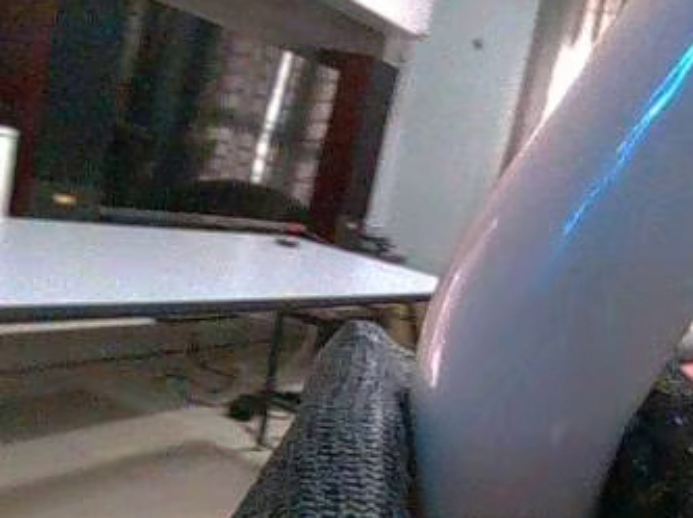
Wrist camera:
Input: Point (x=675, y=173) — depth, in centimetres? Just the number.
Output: 6.9
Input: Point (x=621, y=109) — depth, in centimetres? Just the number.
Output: 7.2
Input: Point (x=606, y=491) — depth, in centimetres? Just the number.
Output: 7.4
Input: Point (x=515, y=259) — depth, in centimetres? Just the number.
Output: 7.4
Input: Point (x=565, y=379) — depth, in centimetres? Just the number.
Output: 7.0
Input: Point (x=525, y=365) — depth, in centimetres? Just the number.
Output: 7.1
